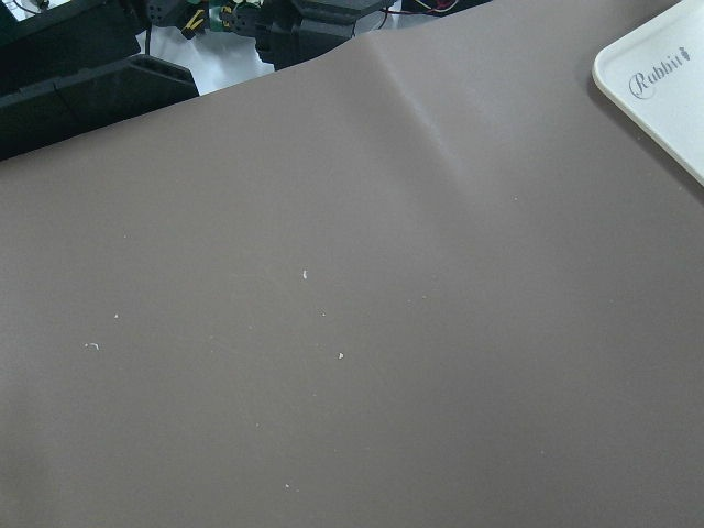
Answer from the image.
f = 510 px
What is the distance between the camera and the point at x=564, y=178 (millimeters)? 446 millimeters.
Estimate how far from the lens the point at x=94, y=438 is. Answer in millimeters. 355 millimeters.
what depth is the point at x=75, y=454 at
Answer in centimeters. 35.0 centimeters.
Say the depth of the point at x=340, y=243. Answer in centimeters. 41.7 centimeters.
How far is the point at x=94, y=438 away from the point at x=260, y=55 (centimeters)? 41.8 centimeters.
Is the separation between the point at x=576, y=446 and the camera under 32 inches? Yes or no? Yes.
